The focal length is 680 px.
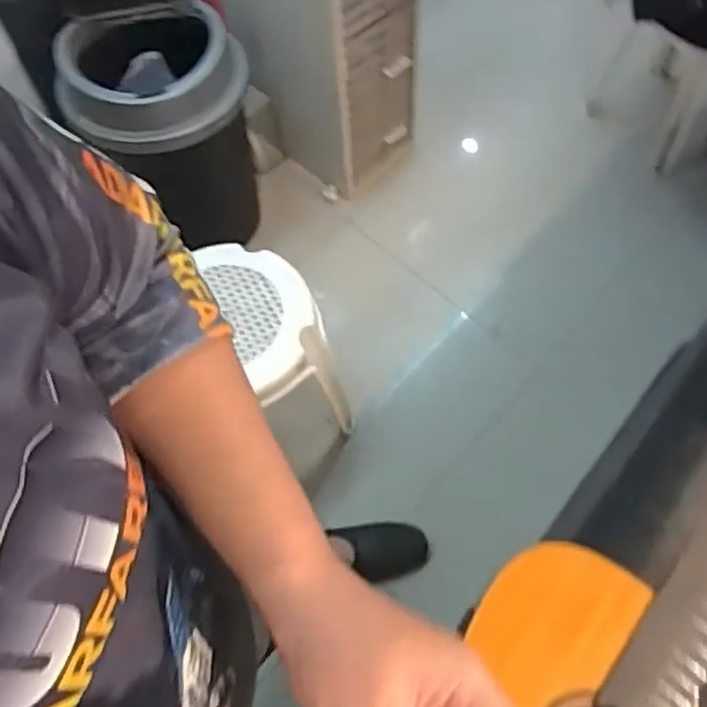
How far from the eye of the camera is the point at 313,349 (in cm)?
122.8

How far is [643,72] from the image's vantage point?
1.872 metres

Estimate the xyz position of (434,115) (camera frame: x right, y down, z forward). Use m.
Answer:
(0.277, -0.805, 2.207)

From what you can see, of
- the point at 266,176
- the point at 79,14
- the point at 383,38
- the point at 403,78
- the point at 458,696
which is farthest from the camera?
the point at 266,176

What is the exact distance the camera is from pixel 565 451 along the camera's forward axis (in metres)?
1.579

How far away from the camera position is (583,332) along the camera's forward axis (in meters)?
1.640

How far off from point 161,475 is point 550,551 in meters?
0.359

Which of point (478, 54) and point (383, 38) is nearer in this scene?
point (383, 38)

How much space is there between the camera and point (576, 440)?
1.573 m

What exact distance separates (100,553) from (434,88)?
215.3 cm

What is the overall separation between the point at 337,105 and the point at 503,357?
75.5 centimetres

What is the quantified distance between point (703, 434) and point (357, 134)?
126.0cm

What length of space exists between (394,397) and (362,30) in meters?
0.891

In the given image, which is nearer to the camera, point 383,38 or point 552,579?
point 552,579

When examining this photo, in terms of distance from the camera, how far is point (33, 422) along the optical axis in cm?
23.9

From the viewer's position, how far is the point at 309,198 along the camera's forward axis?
6.263 feet

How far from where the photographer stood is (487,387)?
5.565ft

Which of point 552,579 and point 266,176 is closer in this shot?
point 552,579

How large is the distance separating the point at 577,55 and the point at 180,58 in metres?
1.175

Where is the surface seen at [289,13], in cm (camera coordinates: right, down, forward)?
(-14.2, -75.5, 145.2)

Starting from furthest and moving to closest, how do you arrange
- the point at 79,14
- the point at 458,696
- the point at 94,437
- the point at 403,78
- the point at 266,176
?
the point at 266,176 > the point at 403,78 > the point at 79,14 > the point at 458,696 > the point at 94,437

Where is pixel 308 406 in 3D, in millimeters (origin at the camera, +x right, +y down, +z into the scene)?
(-78, 93, 1277)

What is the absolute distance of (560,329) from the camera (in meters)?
1.669
